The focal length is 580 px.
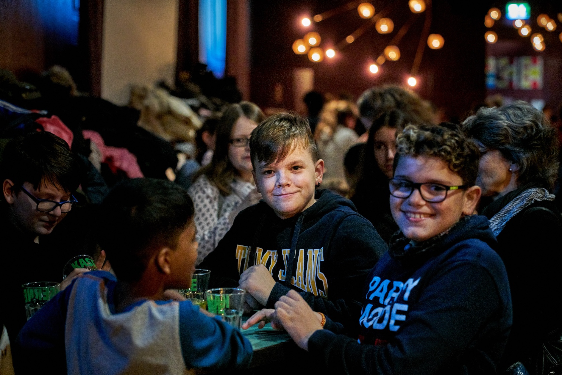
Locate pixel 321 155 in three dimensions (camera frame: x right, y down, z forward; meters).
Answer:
(0.46, -0.36, 6.54)

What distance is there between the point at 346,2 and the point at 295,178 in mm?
12527

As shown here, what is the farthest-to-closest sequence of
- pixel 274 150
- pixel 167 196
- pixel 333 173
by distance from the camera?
pixel 333 173 → pixel 274 150 → pixel 167 196

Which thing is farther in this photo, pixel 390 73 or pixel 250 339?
pixel 390 73

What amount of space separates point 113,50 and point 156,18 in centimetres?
142

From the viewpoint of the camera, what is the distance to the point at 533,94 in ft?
58.1

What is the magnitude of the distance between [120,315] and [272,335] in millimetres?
600

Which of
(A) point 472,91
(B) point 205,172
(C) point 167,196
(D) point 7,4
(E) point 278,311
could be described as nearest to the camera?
(C) point 167,196

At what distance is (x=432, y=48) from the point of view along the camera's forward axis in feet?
44.8

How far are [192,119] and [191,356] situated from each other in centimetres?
556

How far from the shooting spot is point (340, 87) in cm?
1419

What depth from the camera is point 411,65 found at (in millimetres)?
13883

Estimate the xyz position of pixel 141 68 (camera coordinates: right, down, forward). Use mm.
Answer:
(-1934, -1647, 8000)

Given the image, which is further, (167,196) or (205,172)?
(205,172)

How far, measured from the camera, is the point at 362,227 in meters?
2.25

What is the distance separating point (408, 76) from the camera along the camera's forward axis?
45.2ft

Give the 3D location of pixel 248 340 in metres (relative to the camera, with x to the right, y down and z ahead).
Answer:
(-0.10, 0.47, 1.78)

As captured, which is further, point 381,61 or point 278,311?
point 381,61

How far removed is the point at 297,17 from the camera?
1403 centimetres

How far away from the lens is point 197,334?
152 cm

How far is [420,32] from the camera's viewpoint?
13727 millimetres

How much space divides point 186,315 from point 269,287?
64 centimetres

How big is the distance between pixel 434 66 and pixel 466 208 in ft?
41.6
